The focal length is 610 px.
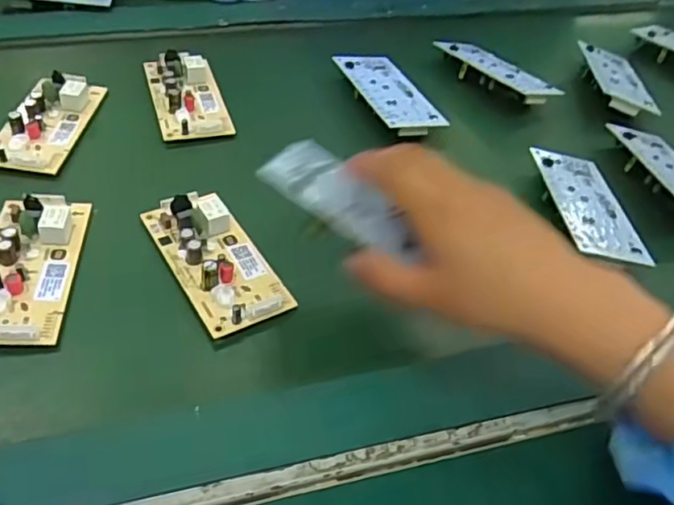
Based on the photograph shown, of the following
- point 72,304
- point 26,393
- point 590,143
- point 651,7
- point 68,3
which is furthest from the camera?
point 651,7

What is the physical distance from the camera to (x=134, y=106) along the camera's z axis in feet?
1.59

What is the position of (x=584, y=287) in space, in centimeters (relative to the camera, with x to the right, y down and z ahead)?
(10.5, 1.5, 26.5)

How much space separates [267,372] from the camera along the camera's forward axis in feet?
1.21

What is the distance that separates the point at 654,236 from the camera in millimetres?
478

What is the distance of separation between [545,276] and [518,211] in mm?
30

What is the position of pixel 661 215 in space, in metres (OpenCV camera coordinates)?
(0.242, -0.027, 0.465)

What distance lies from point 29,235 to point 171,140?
0.14 meters

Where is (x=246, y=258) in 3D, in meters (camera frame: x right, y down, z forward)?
(-0.058, 0.004, 0.384)

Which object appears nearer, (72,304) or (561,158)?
(72,304)

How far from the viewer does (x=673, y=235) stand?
0.46m

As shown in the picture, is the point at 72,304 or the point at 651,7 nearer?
the point at 72,304

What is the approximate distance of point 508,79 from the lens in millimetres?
523

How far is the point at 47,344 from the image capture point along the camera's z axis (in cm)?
32.8

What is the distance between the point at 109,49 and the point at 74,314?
0.971ft

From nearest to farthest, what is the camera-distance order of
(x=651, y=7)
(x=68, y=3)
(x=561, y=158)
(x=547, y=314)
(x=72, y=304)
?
(x=547, y=314) < (x=72, y=304) < (x=561, y=158) < (x=68, y=3) < (x=651, y=7)

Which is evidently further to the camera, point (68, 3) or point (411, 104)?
point (68, 3)

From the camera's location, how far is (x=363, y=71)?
51.7 centimetres

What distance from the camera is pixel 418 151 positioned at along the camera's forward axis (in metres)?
0.30

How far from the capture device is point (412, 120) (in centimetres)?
47.2

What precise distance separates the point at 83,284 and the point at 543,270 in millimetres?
259

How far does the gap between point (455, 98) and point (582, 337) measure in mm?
338

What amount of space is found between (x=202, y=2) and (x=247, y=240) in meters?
0.33
